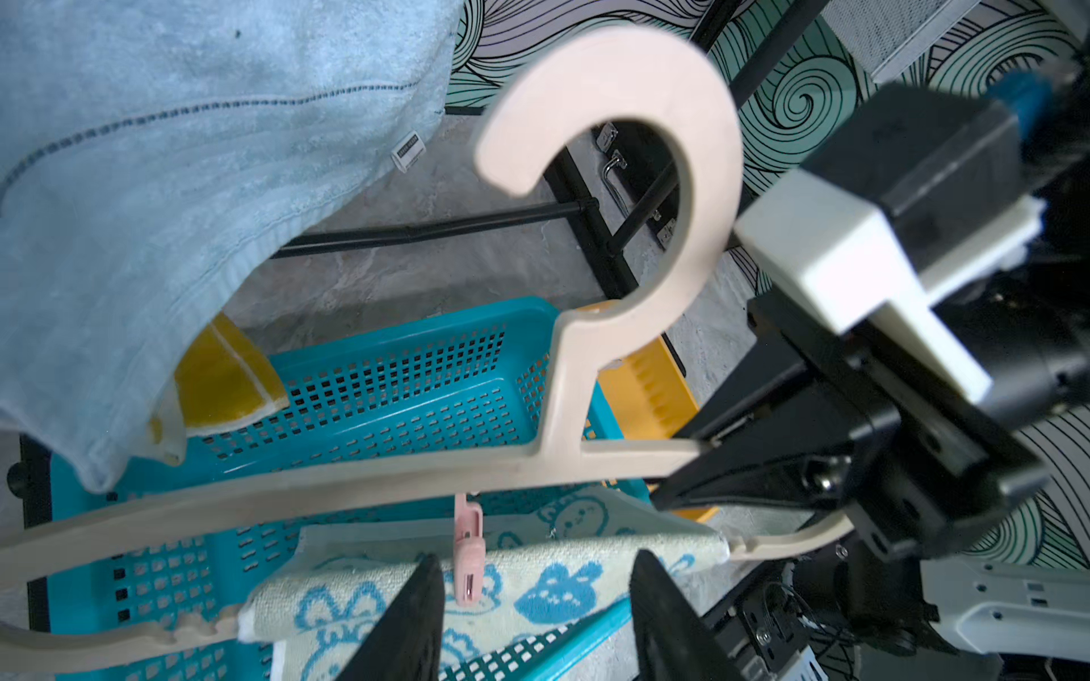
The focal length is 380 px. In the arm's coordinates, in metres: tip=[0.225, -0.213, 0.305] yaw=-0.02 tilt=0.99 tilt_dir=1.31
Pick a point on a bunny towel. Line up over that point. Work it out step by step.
Bunny towel: at (566, 589)
Where the gripper would land: (425, 560)
Error right in the image ≈ 0.057 m
Error up in the image ≈ -0.013 m
Image right, in the arm's axes = (cos(yaw), sin(yaw)) = (cos(-0.02), sin(-0.02)) = (1.000, -0.020)
Image up, in the arm's axes = (-sin(yaw), cos(yaw)) = (0.020, 1.000)
Move = error right · image right + error up · image up = 0.057 · (1.000, -0.020) + (-0.013) · (0.020, 1.000) = (0.057, -0.014) m
Goal = tip + move = (0.225, -0.213) + (0.057, -0.014) = (0.282, -0.227) m
Distance to move = √(0.057² + (-0.014)²) = 0.059 m
Lined up already (within 0.02 m)? 0.059 ≥ 0.02, so no
